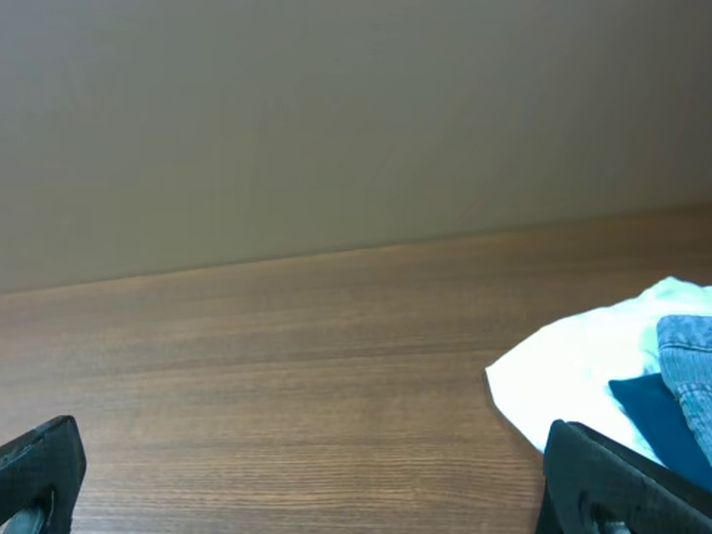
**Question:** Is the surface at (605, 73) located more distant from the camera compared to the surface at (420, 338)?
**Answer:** Yes

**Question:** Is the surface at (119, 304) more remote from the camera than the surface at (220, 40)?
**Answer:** Yes

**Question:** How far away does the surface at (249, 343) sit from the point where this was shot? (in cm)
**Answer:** About 47.1cm

